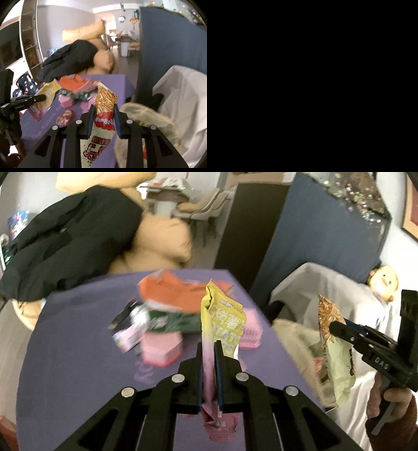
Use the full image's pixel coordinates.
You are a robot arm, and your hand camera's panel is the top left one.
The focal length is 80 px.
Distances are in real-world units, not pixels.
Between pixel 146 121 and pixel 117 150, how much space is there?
0.133 meters

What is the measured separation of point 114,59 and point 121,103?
0.433 m

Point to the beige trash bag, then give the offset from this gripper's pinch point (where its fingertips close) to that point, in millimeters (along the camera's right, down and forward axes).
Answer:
(146,116), offset (143, 63, 100)

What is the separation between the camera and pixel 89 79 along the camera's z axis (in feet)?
0.948

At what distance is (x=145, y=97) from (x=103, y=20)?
5532 millimetres

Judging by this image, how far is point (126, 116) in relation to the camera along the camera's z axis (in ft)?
0.308

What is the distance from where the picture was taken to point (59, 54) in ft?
2.337

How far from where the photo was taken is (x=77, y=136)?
61mm

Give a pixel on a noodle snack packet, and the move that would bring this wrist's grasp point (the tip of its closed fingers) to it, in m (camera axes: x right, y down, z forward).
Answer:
[104,103], offset (0.001, -0.013, -0.016)

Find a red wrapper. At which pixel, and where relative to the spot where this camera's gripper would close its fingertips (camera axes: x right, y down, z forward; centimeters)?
(64, 117), offset (-13.5, 6.6, 10.6)

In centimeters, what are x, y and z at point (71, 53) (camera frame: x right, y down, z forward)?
(-32.0, -34.2, 71.7)

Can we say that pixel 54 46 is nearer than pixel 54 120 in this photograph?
No

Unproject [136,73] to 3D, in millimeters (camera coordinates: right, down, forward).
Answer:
(704, -289, 1629)

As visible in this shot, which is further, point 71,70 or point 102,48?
point 102,48

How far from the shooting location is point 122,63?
2.219m

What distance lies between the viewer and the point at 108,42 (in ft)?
9.328

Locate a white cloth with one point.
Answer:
(181, 97)

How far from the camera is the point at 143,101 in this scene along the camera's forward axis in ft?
1.533

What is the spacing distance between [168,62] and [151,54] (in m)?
0.099

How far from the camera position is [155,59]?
30.6cm

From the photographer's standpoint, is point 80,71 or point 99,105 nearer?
point 99,105
